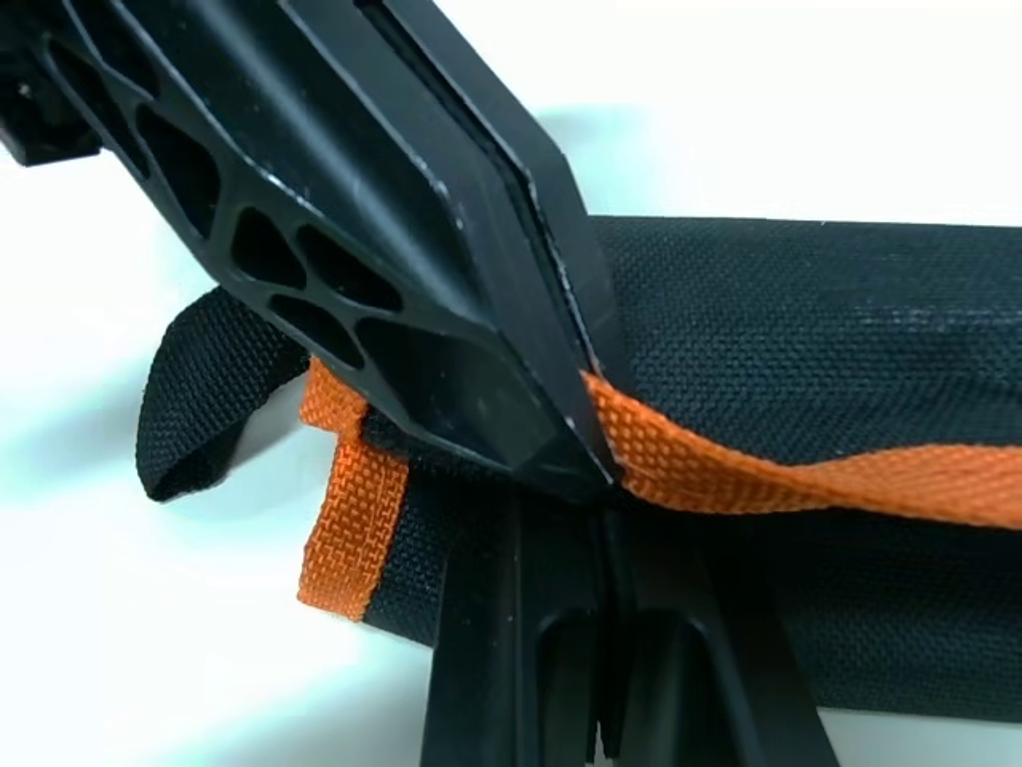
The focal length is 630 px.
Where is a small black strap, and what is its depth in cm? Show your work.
Location: (200, 401)
Endpoints: (152, 366), (240, 434)
Size in pixels = sqrt((240 - 152)^2 + (434 - 366)^2) = 111 px
Real size ≈ 1.7 cm
Distance = focal length * real size / size in pixels = 630 * 1.7 / 111 = 9.6 cm
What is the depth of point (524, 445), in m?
0.063
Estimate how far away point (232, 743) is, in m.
0.080
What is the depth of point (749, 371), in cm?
7.8
